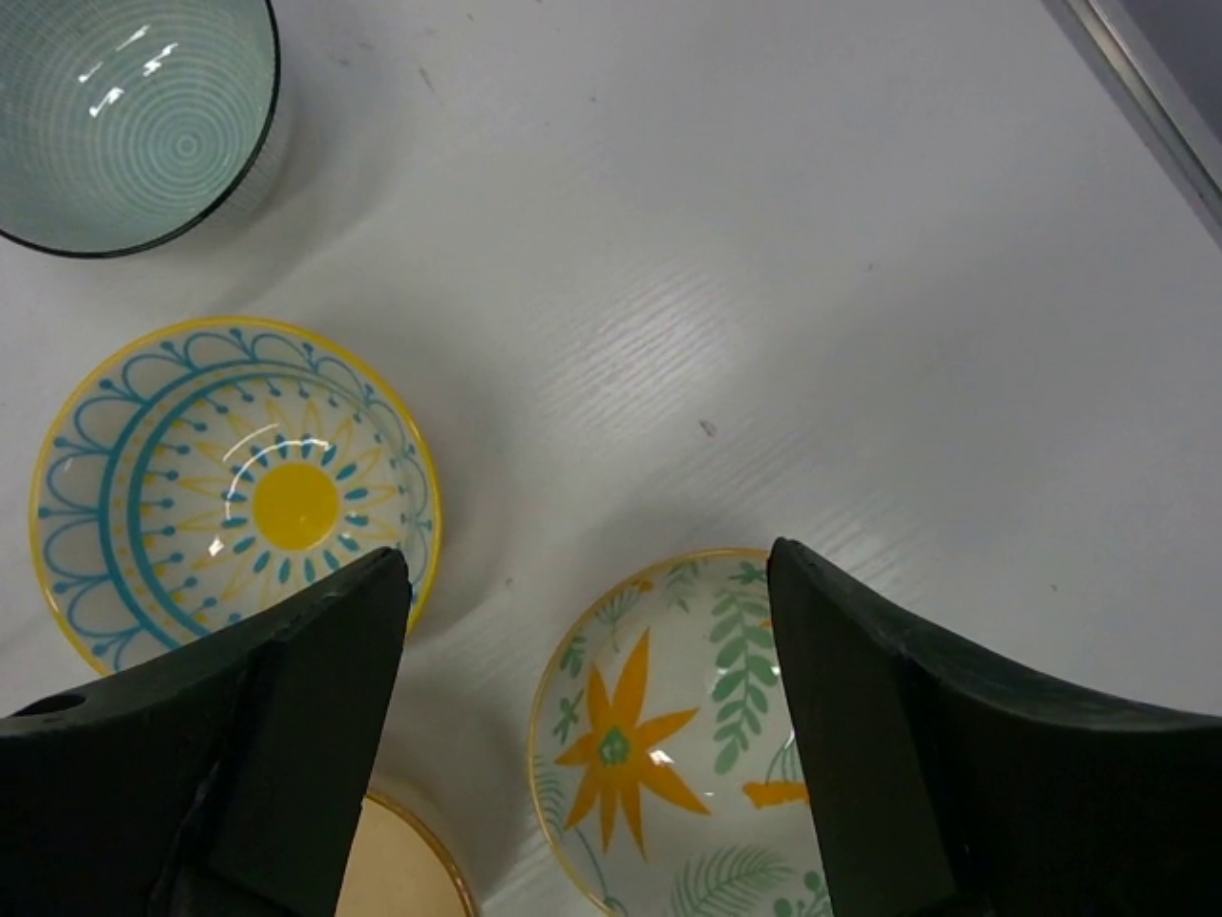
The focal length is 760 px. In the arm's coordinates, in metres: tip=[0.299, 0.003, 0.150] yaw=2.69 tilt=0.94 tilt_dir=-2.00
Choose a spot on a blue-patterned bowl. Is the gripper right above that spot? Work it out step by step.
Blue-patterned bowl: pixel (231, 459)
Where the gripper would land: (612, 540)
Gap right in the image ≈ -0.131 m
Gap up in the image ≈ 0.030 m
Image right, in the arm's axes = (cos(yaw), sin(yaw)) = (cos(2.69), sin(2.69)) = (-0.900, 0.436)
Image up, in the arm's axes = (-sin(yaw), cos(yaw)) = (-0.436, -0.900)
Move = gap right · image right + gap up · image up = -0.131 · (-0.900, 0.436) + 0.030 · (-0.436, -0.900) = (0.105, -0.084) m
Target = tip + move = (0.299, 0.003) + (0.105, -0.084) = (0.404, -0.081) m
Distance to move = √(0.105² + (-0.084)²) = 0.134 m
Lined up (within 0.02 m)? 0.134 ≥ 0.02, so no
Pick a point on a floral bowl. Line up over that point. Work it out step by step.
Floral bowl: pixel (669, 788)
Where the gripper would land: (612, 540)
Gap right in the image ≈ 0.019 m
Gap up in the image ≈ -0.085 m
Image right, in the arm's axes = (cos(yaw), sin(yaw)) = (cos(2.69), sin(2.69)) = (-0.900, 0.436)
Image up, in the arm's axes = (-sin(yaw), cos(yaw)) = (-0.436, -0.900)
Move = gap right · image right + gap up · image up = 0.019 · (-0.900, 0.436) + (-0.085) · (-0.436, -0.900) = (0.020, 0.085) m
Target = tip + move = (0.299, 0.003) + (0.020, 0.085) = (0.319, 0.088) m
Distance to move = √(0.020² + 0.085²) = 0.087 m
Lined up already (within 0.02 m)? 0.087 ≥ 0.02, so no
